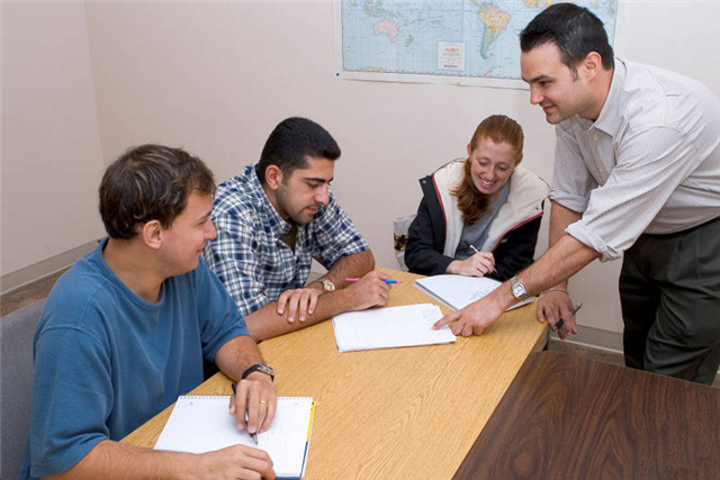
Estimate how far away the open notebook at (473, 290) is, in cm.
193.1
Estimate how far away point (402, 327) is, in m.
1.679
